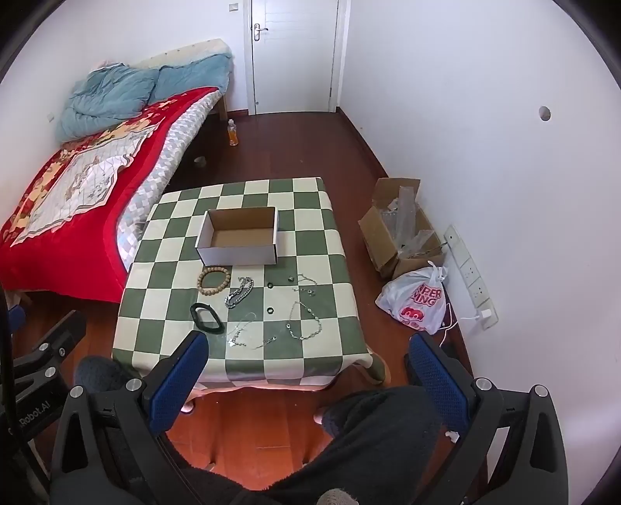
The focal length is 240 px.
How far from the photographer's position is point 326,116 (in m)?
2.17

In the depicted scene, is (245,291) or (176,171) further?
(176,171)

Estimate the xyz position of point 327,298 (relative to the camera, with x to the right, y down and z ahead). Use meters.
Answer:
(0.040, 0.073, 0.509)

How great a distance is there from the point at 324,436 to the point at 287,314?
0.54 m

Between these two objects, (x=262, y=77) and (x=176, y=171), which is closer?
(x=176, y=171)

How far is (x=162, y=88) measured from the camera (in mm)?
1383

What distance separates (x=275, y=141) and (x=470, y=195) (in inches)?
61.52

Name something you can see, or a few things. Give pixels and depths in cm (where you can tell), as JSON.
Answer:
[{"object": "heavy silver chain", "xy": [240, 291]}, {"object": "pendant", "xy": [233, 341], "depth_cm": 44.0}, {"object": "wooden bead bracelet", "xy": [213, 282]}, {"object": "open white cardboard box", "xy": [238, 237], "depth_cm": 59.3}, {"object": "low table", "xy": [326, 248], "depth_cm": 58.4}, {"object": "carton", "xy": [399, 225], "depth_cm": 106.9}]

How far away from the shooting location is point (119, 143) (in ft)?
3.02

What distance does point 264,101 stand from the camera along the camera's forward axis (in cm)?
205.7

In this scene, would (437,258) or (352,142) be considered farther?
(352,142)

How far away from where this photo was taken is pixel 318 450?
64.4 centimetres

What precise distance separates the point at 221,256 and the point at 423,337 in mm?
486

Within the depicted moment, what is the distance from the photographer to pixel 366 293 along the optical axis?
101.8 centimetres

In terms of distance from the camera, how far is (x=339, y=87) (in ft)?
6.54

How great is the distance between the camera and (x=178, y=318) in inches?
18.04

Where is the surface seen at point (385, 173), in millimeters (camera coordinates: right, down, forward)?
(505, -595, 1442)

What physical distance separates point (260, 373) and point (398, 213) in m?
0.94
